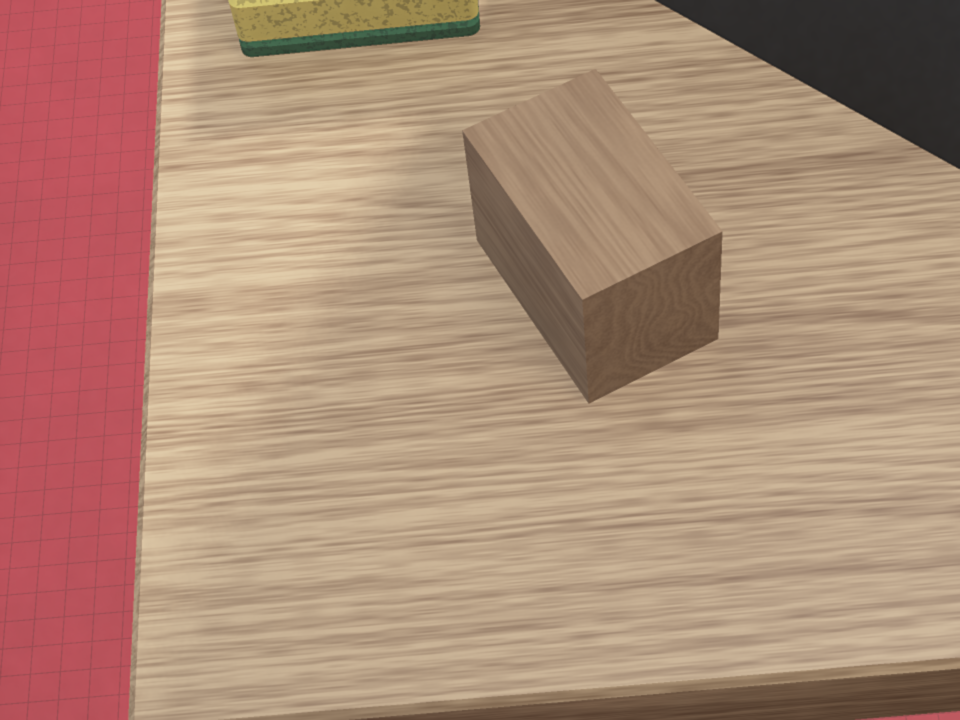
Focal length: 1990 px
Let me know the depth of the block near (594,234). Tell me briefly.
The block near (594,234) lies at roughly 49.6 cm from the camera.
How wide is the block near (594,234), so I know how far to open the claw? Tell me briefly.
The breadth of the block near (594,234) is about 8.0 cm.
